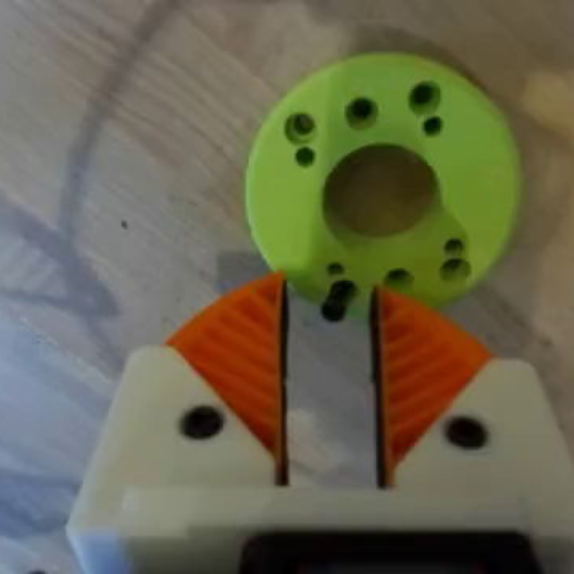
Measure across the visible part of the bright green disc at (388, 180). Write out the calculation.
Real size ≈ 8.7 cm
Endpoints: (243, 192), (520, 170)
Size in pixels = √((520 − 243)² + (192 − 170)²) = 278 px
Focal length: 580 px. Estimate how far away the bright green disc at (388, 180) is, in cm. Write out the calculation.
Distance = focal length × real size / size in pixels = 580 × 8.7 / 278 = 18.2 cm
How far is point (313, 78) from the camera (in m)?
0.174
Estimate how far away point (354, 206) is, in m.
0.205
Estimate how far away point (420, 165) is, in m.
0.198
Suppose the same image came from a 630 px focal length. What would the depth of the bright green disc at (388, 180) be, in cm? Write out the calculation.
Distance = focal length × real size / size in pixels = 630 × 8.7 / 278 = 19.7 cm
